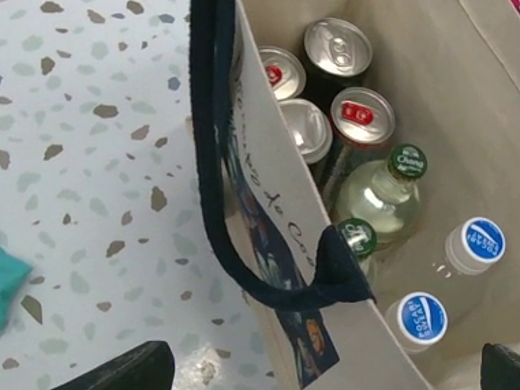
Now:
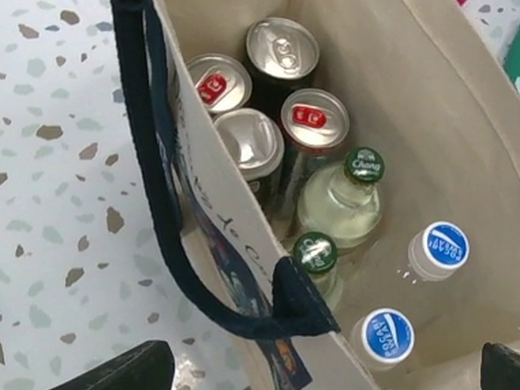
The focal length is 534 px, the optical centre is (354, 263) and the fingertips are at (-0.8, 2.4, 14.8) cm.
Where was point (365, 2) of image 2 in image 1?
[423, 6]
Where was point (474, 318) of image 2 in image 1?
[503, 313]
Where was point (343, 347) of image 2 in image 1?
[380, 316]
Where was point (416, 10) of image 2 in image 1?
[475, 15]
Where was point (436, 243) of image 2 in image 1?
[475, 237]
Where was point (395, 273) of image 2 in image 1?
[430, 266]
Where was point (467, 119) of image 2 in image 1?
[515, 121]
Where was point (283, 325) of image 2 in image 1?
[323, 291]
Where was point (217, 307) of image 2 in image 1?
[255, 282]
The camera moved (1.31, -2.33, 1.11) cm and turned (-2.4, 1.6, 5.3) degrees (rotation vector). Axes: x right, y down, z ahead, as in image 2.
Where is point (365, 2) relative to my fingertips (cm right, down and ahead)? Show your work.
Same point in image 1: (423, 6)
Lens distortion: small
Corrected for the turn = (423, 6) rotated by (2.4, -1.6, -5.3) degrees = (384, -26)
Parallax in y = -26 - 2 = -28 px
Pixels from centre = -26 - 263 = -289 px
Depth = (focal length × move down - pixels from centre × move ahead) / parallax = (534 × (-2.33) - (-289) × 1.11) / (-28) = (-1244.22 - (-320.79)) / (-28) = -923.43 / (-28) = 33.0 cm
Right of the camera ≈ 0.7 cm
Down from the camera ≈ -16.3 cm
From the fingertips = (right, down, depth) - fingertips = (0.7, -16.3, 33.0) - (-0.8, 2.4, 14.8) = (1.5, -18.7, 18.2) cm
Between the fingers? no
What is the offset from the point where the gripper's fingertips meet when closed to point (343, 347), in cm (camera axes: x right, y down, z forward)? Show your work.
Same point in image 1: (380, 316)
Lens distortion: small
Corrected for the turn = (380, 316) rotated by (2.4, -1.6, -5.3) degrees = (369, 292)
Parallax in y = 292 - 347 = -55 px
Pixels from centre = 292 - 263 = 29 px
Depth = (focal length × move down - pixels from centre × move ahead) / parallax = (534 × (-2.33) - 29 × 1.11) / (-55) = (-1244.22 - 32.19) / (-55) = -1276.41 / (-55) = 23.2 cm
Right of the camera = (x - centre x) × depth / focal length = (343 - 354) × 23.2 / 534 = -0.5 cm
Down from the camera = (y - centre y) × depth / focal length = (347 - 263) × 23.2 / 534 = 3.6 cm
From the fingertips = (right, down, depth) - fingertips = (-0.5, 3.6, 23.2) - (-0.8, 2.4, 14.8) = (0.3, 1.2, 8.4) cm
Between the fingers? no
